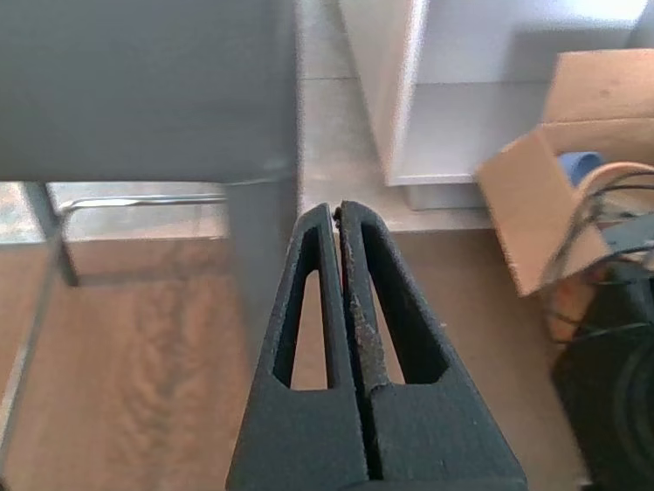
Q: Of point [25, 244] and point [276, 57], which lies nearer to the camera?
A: Point [276, 57].
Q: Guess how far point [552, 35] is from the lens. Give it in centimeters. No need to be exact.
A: Approx. 116 cm.
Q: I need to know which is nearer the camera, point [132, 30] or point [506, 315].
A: Point [132, 30].
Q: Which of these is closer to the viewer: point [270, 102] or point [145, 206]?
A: Point [270, 102].
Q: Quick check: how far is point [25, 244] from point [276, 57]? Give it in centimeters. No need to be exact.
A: Approx. 92 cm.
